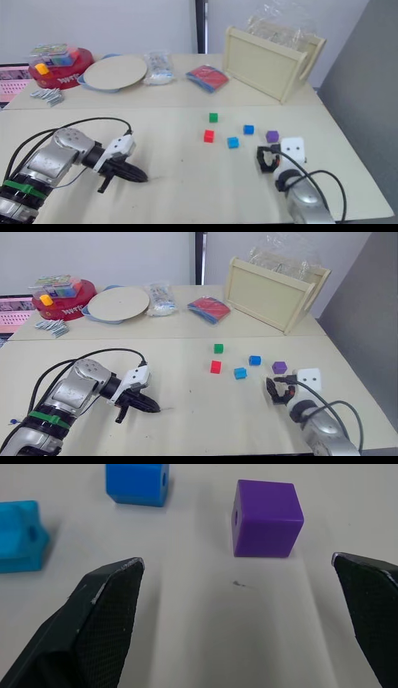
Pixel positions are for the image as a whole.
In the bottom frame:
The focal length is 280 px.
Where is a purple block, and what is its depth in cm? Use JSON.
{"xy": [267, 517], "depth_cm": 12.9}
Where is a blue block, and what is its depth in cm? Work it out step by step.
Pixel: (137, 474)
Opposite edges: (106, 473), (168, 478)
Size in the image = √((168 - 106)² + (478 - 473)²) = 62 px
Physical size ≈ 3.4 cm
Distance from the camera = focal length × physical size / size in the image = 280 × 3.4 / 62 = 15.4 cm
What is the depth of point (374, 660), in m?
0.078
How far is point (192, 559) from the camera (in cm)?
14.7
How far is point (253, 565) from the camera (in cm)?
14.9
